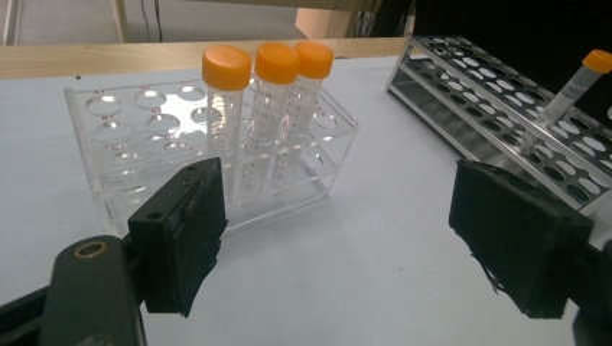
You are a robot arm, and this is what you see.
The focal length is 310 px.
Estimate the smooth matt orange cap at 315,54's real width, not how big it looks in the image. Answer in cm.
1.6 centimeters
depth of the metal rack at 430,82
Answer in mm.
353 millimeters
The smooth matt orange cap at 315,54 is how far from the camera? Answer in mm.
156 millimeters
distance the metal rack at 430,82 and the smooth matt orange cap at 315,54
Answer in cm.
24.4 centimeters
